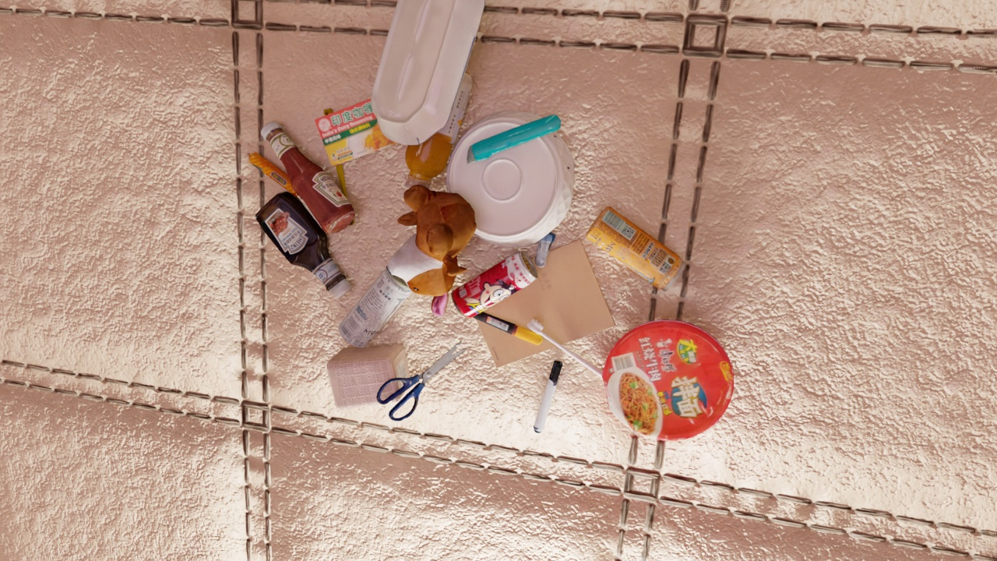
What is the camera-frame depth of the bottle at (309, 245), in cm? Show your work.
Edge pixels: (268, 201), (345, 294)
Physical size across the view: about 20.1 cm
Size in pixels = sqrt((345 - 268)^2 + (294 - 201)^2) = 121 px
Focal length: about 710 px
Depth = focal length * physical size / size in pixels = 710 * 20.1 / 121 = 117.9 cm
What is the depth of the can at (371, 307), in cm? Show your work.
Edge pixels: (400, 278), (347, 343)
Physical size across the view: about 13.7 cm
Size in pixels = sqrt((400 - 347)^2 + (343 - 278)^2) = 84 px
Depth = focal length * physical size / size in pixels = 710 * 13.7 / 84 = 115.8 cm
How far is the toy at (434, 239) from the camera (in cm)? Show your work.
Edge pixels: (462, 196), (434, 314)
Physical size across the view: about 18.3 cm
Size in pixels = sqrt((462 - 434)^2 + (314 - 196)^2) = 121 px
Depth = focal length * physical size / size in pixels = 710 * 18.3 / 121 = 107.4 cm
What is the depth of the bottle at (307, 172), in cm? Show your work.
Edge pixels: (260, 132), (353, 223)
Physical size across the view: about 20.9 cm
Size in pixels = sqrt((353 - 260)^2 + (223 - 132)^2) = 130 px
Depth = focal length * physical size / size in pixels = 710 * 20.9 / 130 = 114.1 cm
